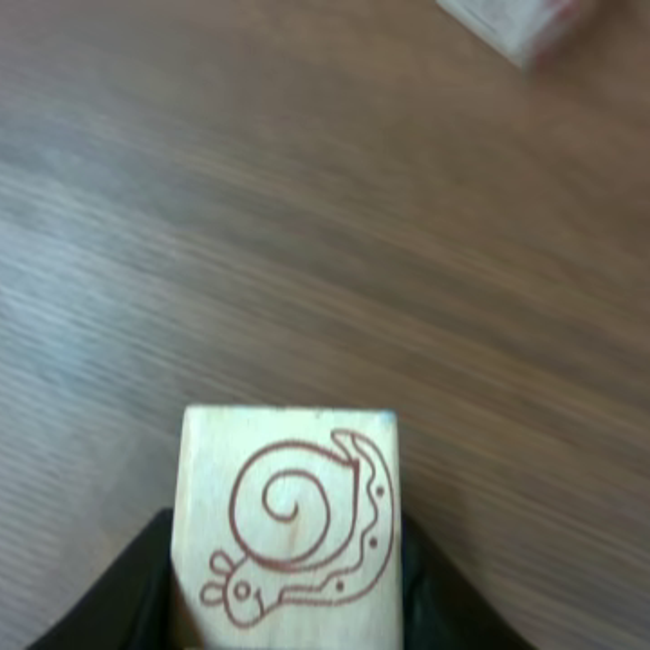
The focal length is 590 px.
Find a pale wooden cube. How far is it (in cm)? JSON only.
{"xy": [284, 544], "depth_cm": 7.5}
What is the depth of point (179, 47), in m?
0.15
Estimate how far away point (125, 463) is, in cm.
12.5
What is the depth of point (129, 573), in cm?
7.1
